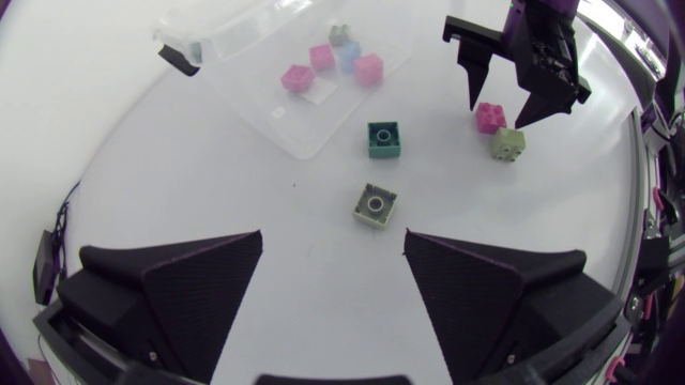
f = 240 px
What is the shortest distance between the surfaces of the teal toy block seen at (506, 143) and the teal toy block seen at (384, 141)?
4 in

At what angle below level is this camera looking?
67 deg

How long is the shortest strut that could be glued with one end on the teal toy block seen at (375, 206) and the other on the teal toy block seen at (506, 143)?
5 in

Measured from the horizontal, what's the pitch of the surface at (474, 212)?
0 deg

